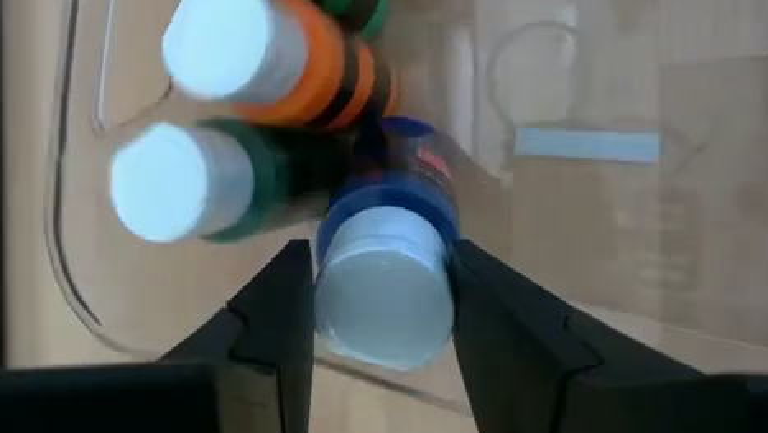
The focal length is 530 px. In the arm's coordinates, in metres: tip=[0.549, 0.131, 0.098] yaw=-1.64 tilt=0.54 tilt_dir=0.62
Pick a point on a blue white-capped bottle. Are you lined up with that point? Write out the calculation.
Blue white-capped bottle: pixel (382, 252)
Where the gripper would land: (382, 259)
Gap right in the image ≈ 0.006 m
Gap up in the image ≈ 0.003 m
Image right, in the arm's axes = (cos(yaw), sin(yaw)) = (cos(-1.64), sin(-1.64)) = (-0.069, -0.998)
Image up, in the arm's axes = (-sin(yaw), cos(yaw)) = (0.998, -0.069)
Move = gap right × image right + gap up × image up = 0.006 × (-0.069, -0.998) + 0.003 × (0.998, -0.069) = (0.003, -0.006) m
New position = tip + move = (0.549, 0.131) + (0.003, -0.006) = (0.552, 0.125) m
Length of the move = √(0.003² + (-0.006)²) = 0.007 m
Lined up (within 0.02 m)? 0.007 < 0.02, so yes
